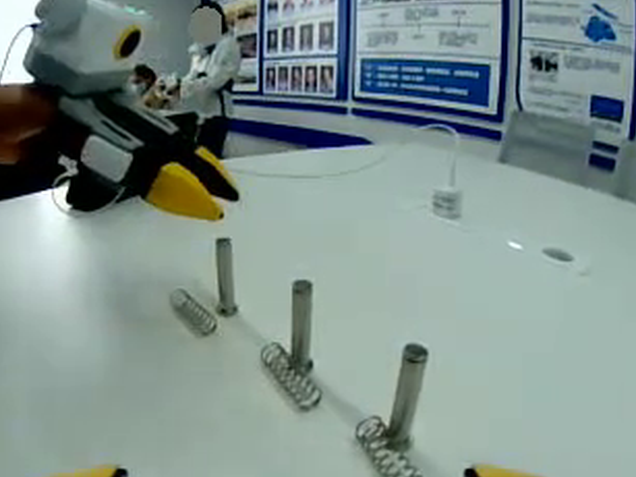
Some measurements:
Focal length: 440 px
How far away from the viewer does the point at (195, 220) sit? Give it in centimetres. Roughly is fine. roughly 52cm
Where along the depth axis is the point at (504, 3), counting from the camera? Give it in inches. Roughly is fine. roughly 76in
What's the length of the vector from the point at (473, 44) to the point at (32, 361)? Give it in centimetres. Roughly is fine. roughly 248cm
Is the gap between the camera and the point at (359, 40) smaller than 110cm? no
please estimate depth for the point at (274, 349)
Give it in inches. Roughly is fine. roughly 10in
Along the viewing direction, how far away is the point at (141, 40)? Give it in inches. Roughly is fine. roughly 10in
